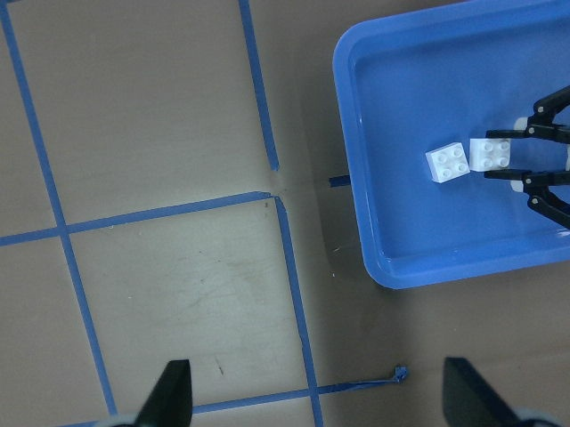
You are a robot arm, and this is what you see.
Input: How far apart sideways are the gripper tips and the large shallow blue plastic tray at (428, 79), and in what direction? A rough figure will do.
Output: right: 13 centimeters
Input: Give me the in-plane correction for aiming the gripper at the small white block at (446, 160). A rough figure will do.
Output: right: 14 centimeters; up: 8 centimeters
Input: How far is the small white block at (446, 160) beyond where the jaws currently end, along the gripper axis? A rough figure will do.
Output: about 27 centimeters
Input: In the wrist-mounted camera's frame, is an up or a down shift needed to point at the large shallow blue plastic tray?
Output: up
